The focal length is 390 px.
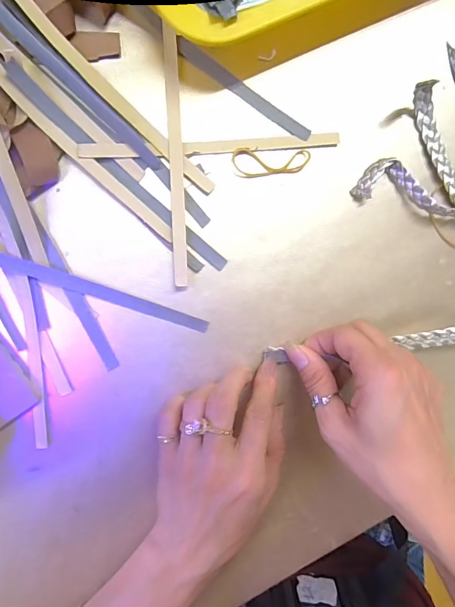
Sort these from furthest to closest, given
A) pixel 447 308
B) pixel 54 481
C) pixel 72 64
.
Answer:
pixel 447 308 > pixel 54 481 > pixel 72 64

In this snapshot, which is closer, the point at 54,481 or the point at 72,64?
the point at 72,64

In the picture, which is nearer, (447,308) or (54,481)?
(54,481)

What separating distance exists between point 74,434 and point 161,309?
4.06 inches

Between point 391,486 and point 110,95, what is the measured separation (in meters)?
0.288

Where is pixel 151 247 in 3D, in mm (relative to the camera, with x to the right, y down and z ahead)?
(-52, -38, 267)

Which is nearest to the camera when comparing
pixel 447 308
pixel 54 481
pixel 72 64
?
pixel 72 64

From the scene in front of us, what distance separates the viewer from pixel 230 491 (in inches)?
9.07

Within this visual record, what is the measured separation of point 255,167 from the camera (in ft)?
0.885

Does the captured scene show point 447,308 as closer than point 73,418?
No

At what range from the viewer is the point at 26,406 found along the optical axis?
25.8 centimetres

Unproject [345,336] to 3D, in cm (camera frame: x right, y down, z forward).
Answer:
(7.4, 2.0, 24.7)

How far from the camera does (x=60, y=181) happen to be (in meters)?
0.257

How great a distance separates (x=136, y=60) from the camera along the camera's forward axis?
258mm

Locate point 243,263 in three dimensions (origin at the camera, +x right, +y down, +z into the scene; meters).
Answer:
(0.011, -0.028, 0.275)

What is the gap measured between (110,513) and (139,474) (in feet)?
0.115

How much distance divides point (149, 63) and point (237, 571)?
1.204 feet

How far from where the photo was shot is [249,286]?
277mm

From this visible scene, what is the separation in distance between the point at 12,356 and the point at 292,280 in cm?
19.6

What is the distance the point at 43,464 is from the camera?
26.7 centimetres

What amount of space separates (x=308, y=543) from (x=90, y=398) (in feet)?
0.645

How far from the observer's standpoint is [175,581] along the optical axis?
245 mm

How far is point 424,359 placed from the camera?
29.6cm
